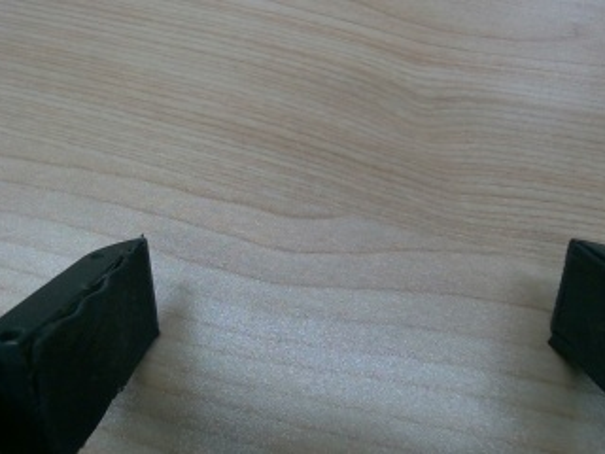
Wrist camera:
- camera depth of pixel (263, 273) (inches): 4.0
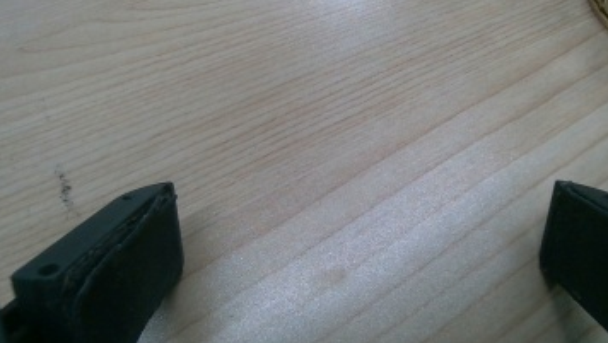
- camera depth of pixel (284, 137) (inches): 4.6
